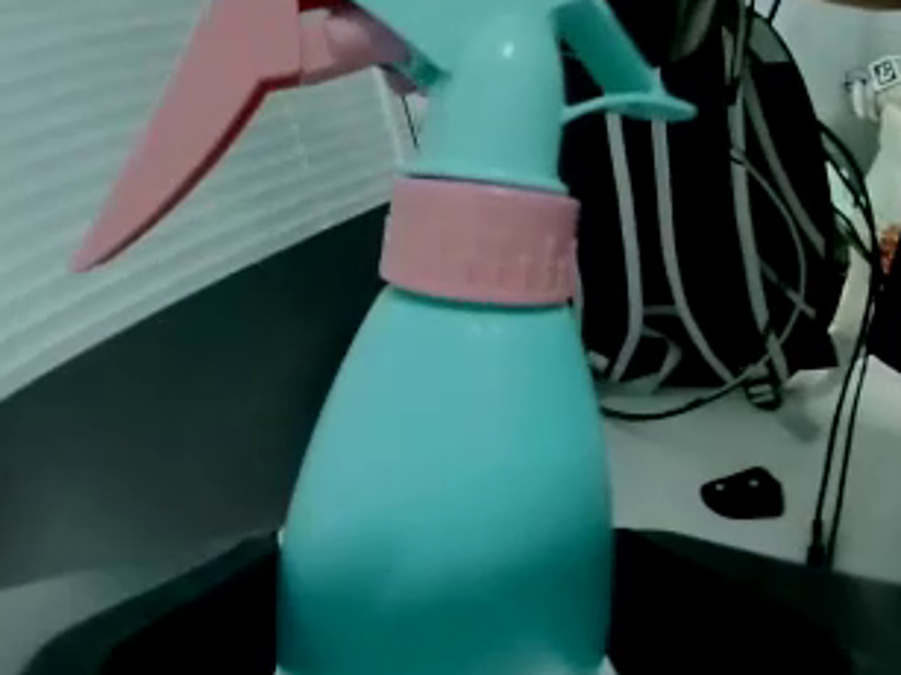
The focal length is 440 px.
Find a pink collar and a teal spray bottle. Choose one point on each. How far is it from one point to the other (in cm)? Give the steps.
Pink collar: at (485, 245), depth ≈ 5.7 cm
Teal spray bottle: at (447, 538), depth ≈ 5.8 cm
Difference across the image ≈ 4.1 cm
Depth difference = 5.8 − 5.7 = 0.1 cm
Distance = √(difference across the image² + depth difference²) = √(4.1² + 0.1²) = 4.1 cm
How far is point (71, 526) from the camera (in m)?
0.256
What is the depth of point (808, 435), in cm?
34.9
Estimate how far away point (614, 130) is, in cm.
33.3
